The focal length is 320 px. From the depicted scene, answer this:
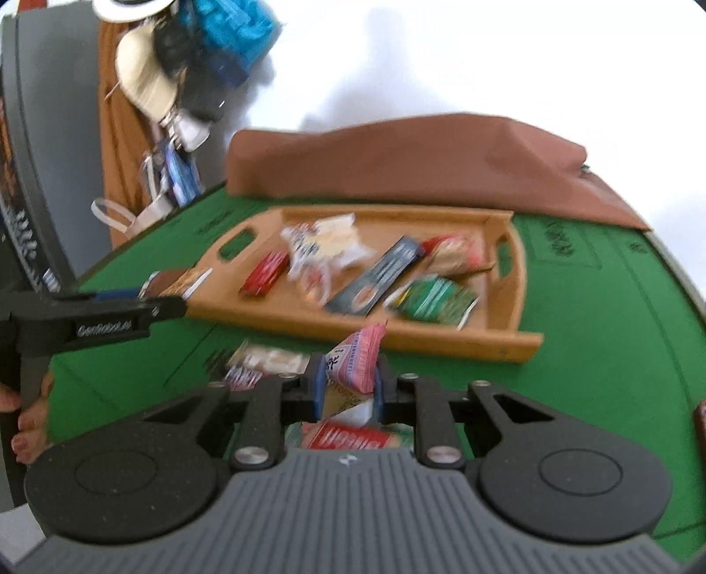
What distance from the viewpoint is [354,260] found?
0.338 meters

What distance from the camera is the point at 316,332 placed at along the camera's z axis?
0.285 meters

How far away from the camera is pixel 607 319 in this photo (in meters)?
0.254

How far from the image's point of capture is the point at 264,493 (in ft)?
0.150

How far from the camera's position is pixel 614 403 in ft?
0.588

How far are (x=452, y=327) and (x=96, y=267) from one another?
0.653m

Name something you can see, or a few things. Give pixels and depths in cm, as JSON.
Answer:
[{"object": "pink snack packet", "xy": [355, 360], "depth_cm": 13.6}, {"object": "red wrapper", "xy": [349, 437], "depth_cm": 19.1}, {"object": "green table", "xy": [596, 309], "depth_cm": 26.9}]

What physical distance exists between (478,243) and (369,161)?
0.287 m

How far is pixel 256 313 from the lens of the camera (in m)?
0.297

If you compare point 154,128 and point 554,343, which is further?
point 154,128

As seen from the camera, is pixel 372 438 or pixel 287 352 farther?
pixel 287 352

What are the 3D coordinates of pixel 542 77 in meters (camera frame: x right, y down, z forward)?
(0.566, -0.594, 0.698)

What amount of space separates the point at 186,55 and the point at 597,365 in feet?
3.558

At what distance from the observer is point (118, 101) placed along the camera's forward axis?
795 millimetres

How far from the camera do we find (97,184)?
984 mm

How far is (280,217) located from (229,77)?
0.616 m

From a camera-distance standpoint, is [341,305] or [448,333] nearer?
[448,333]

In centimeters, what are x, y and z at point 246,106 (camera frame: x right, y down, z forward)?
(-39.0, -66.9, 109.7)
